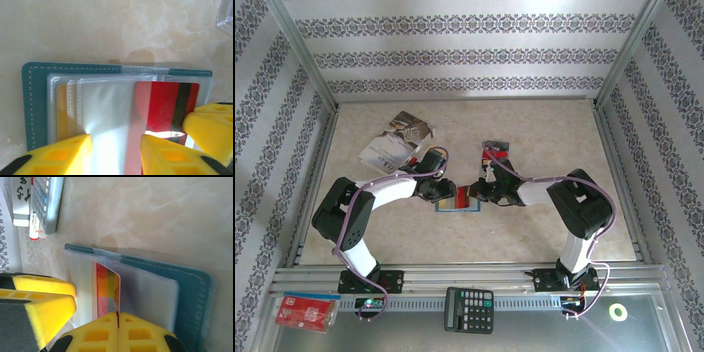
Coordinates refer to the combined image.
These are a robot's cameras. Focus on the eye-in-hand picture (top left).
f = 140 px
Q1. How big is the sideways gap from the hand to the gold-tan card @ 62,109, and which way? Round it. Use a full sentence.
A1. Seen from the wrist camera, the gold-tan card @ 62,109 is offset from the fingertips by 1 inch left.

